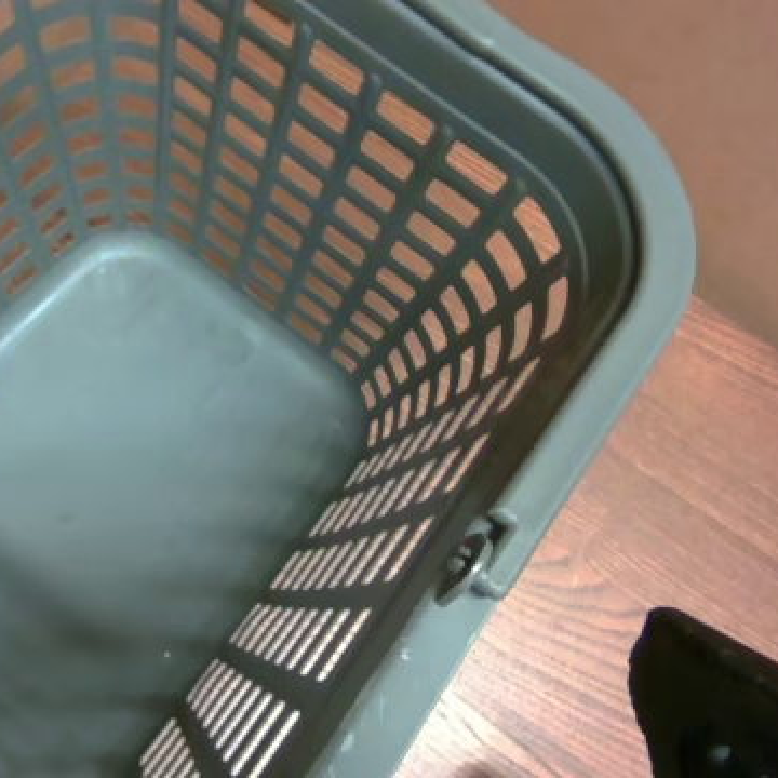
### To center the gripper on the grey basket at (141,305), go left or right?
Left

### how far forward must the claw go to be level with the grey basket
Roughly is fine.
37 cm

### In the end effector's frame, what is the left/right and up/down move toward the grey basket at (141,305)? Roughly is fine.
Left: 10 cm and down: 8 cm

